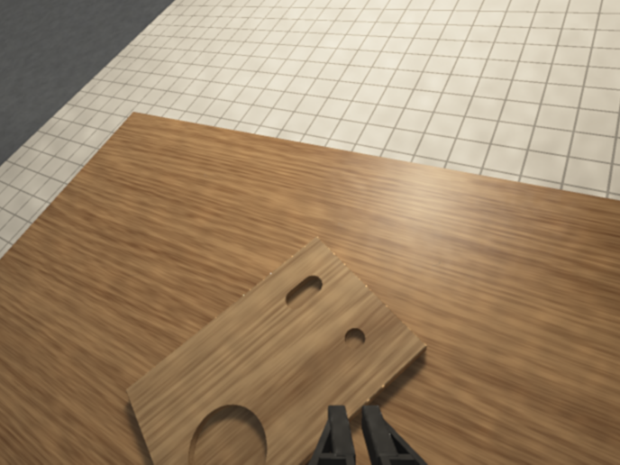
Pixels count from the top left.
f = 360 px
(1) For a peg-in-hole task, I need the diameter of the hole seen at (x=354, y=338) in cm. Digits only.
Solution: 1.0
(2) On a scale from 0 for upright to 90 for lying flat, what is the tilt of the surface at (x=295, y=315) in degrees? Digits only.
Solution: 90
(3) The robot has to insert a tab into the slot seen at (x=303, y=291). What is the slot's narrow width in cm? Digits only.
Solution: 1.2
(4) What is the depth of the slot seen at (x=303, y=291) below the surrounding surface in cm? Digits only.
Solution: 0.6
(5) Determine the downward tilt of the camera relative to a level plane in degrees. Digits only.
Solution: 56
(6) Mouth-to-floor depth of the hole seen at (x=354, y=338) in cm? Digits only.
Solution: 0.4
